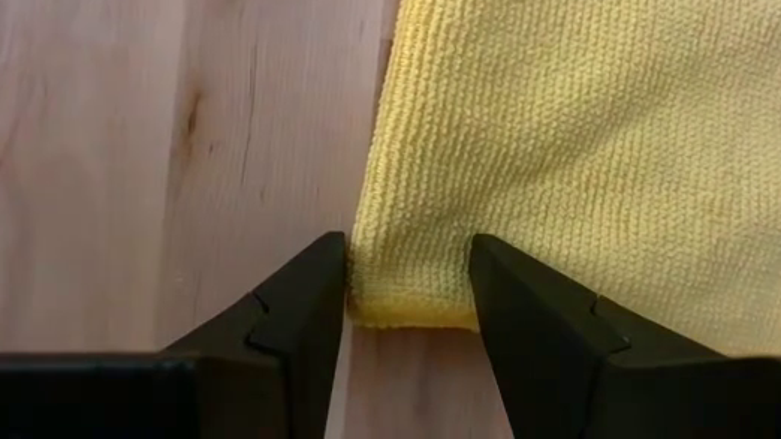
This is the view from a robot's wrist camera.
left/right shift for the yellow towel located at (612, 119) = Right: 0.044 m
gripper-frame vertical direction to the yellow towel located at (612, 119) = Up
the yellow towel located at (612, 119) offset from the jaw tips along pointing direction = 0.010 m
